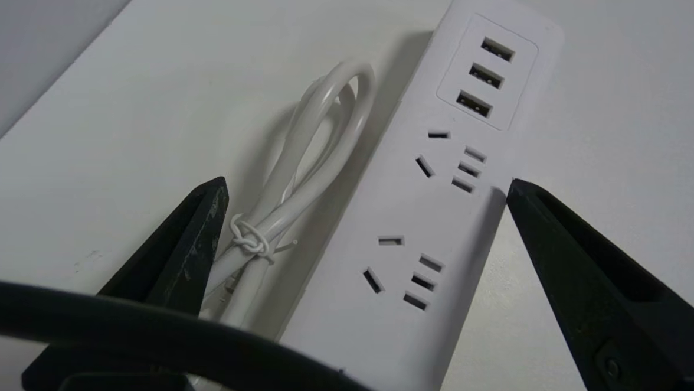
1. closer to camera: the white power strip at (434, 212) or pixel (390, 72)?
Should be the white power strip at (434, 212).
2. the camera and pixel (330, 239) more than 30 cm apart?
no
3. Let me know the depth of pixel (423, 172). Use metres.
Close to 0.131 m.
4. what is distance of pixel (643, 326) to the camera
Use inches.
Roughly 2.8 in.
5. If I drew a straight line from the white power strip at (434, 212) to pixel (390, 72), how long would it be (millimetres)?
82 mm or so.
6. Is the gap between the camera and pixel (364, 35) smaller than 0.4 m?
yes
